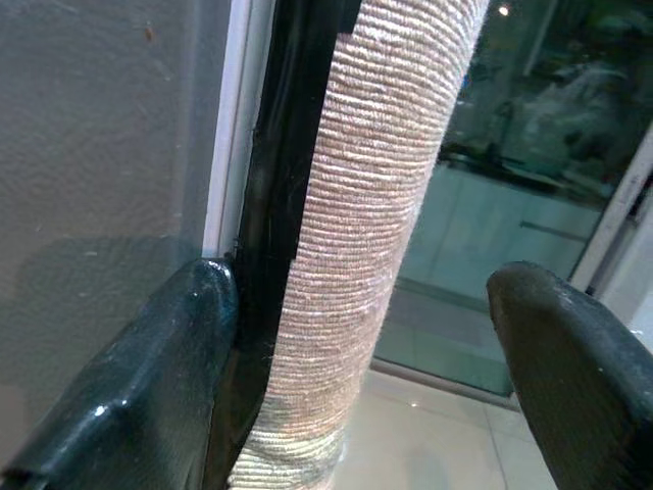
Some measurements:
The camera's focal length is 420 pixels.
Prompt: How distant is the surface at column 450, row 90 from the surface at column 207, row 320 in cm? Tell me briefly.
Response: Around 7.0 centimetres.

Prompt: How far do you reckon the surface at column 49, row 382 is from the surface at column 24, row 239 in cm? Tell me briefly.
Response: About 3.9 centimetres.

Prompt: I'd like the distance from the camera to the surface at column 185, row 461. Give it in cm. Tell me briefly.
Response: Approximately 7.4 centimetres.

